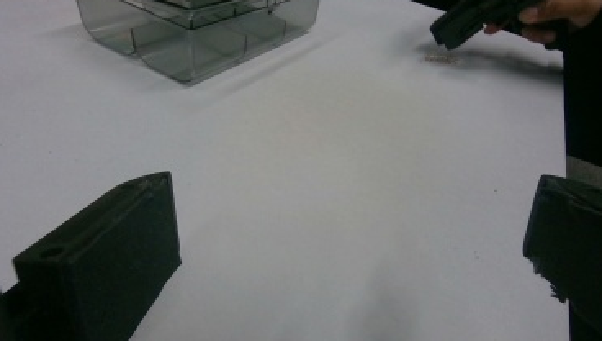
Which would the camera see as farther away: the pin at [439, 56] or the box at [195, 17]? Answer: The pin.
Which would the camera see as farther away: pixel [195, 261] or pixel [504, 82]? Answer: Pixel [504, 82].
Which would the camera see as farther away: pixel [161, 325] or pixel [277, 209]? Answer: Pixel [277, 209].
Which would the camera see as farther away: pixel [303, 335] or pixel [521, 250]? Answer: Pixel [521, 250].
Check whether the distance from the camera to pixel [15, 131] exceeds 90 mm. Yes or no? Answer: Yes.
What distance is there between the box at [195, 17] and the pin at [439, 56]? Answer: About 273 mm.
